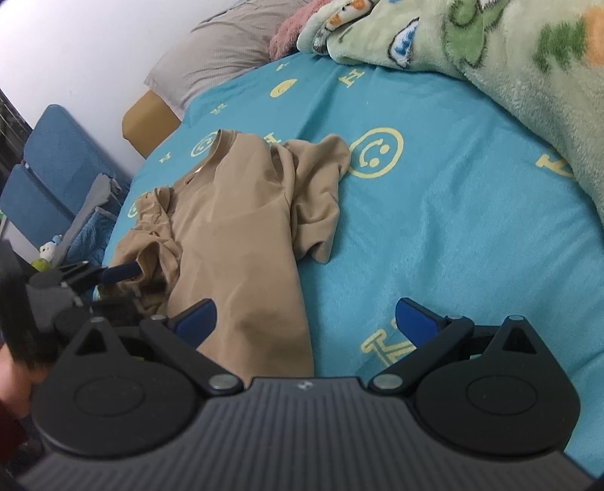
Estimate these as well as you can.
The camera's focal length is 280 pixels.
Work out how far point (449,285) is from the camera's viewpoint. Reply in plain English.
Point (449,285) sits 16.1 cm from the camera.
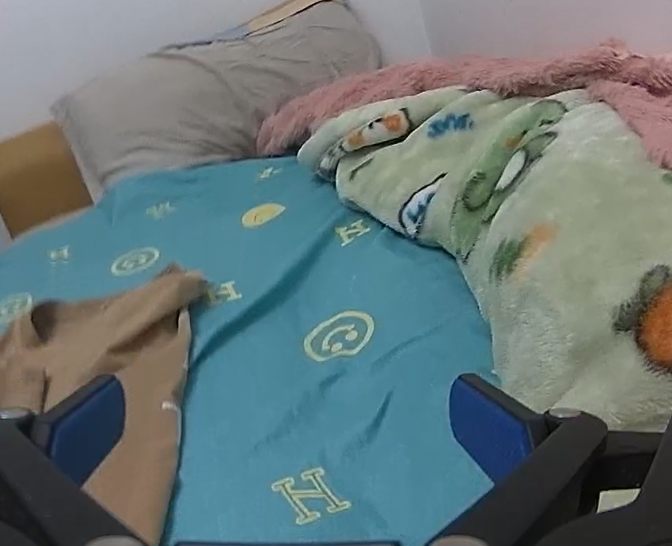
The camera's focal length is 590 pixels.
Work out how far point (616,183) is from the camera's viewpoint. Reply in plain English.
Point (616,183) sits 35.5 cm from the camera.
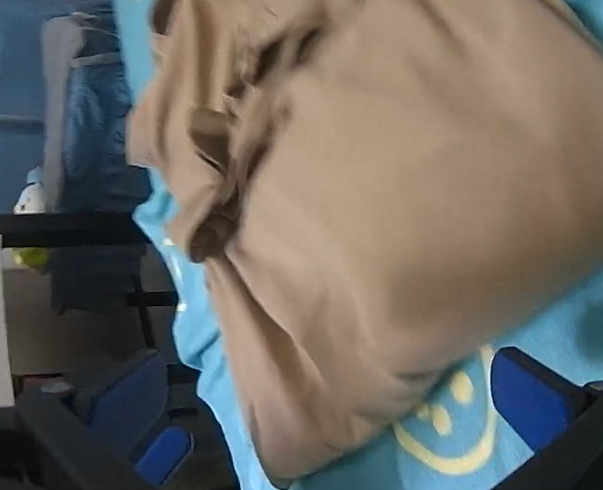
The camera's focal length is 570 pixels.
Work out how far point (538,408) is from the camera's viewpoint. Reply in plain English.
Point (538,408) sits 10.6 cm from the camera.
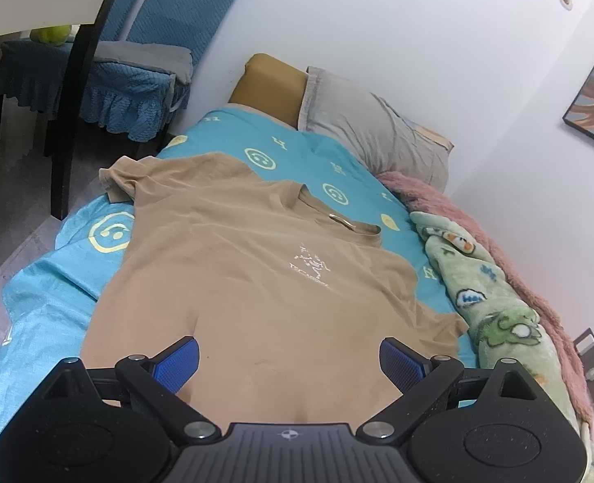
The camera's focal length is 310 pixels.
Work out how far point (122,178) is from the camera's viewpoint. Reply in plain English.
Point (122,178) sits 35.7 cm from the camera.
